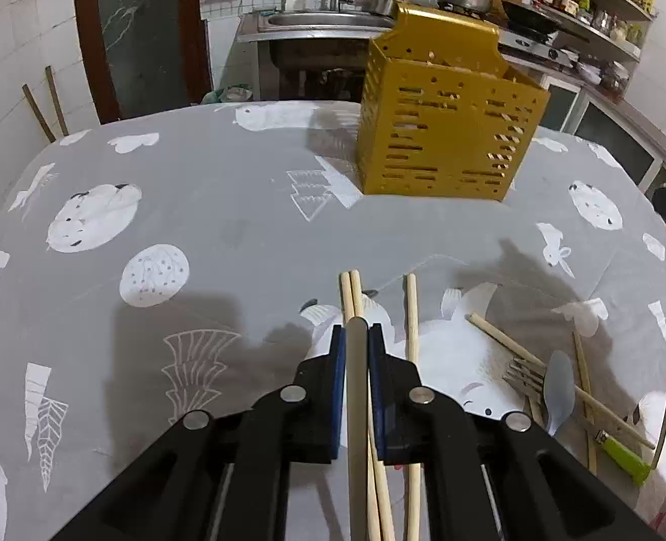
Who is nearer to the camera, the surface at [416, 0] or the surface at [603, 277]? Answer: The surface at [603, 277].
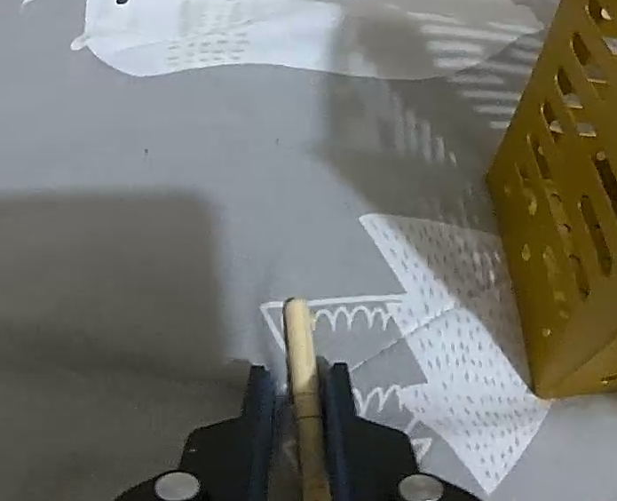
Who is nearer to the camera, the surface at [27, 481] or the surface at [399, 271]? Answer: The surface at [27, 481].
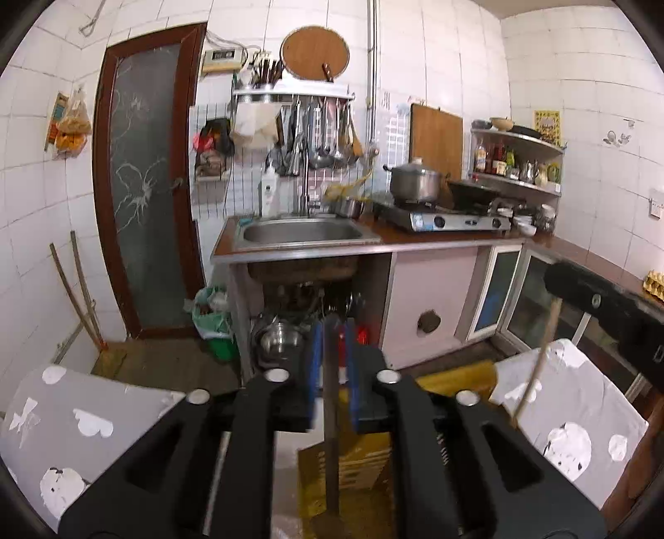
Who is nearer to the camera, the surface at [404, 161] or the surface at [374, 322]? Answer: The surface at [374, 322].
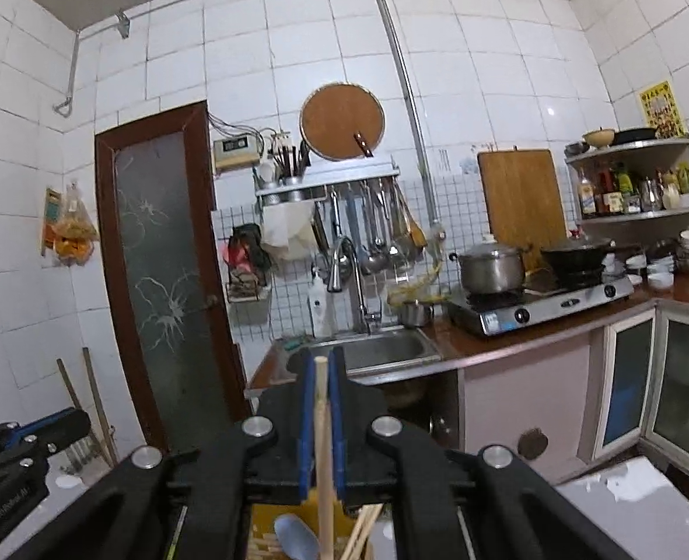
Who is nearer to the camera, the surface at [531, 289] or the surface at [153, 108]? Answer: The surface at [531, 289].
